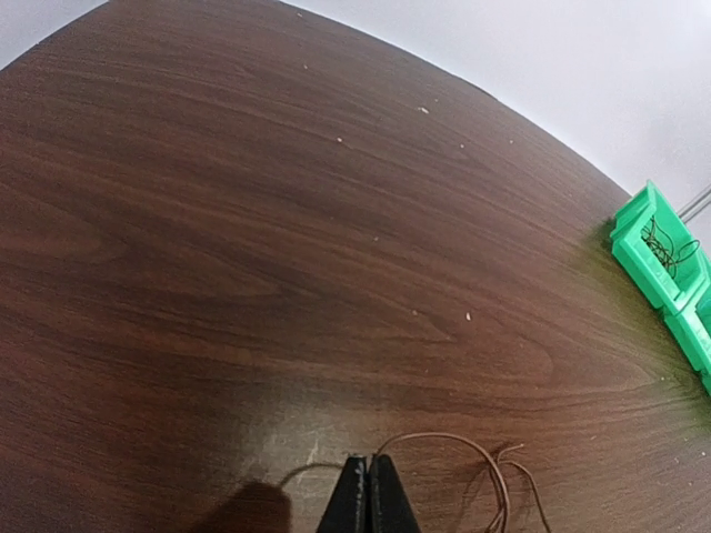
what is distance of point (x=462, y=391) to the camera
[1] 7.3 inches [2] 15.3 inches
[1]
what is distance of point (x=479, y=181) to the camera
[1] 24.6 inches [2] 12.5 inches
[2]
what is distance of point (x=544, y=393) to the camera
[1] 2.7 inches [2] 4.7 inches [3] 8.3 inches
[3]
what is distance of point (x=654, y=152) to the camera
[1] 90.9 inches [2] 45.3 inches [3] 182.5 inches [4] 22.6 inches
[4]
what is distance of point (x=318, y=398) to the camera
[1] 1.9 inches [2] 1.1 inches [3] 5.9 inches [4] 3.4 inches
[3]
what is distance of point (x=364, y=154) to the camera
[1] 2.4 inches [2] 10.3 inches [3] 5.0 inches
[2]
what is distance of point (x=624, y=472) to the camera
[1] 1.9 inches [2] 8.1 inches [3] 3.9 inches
[2]
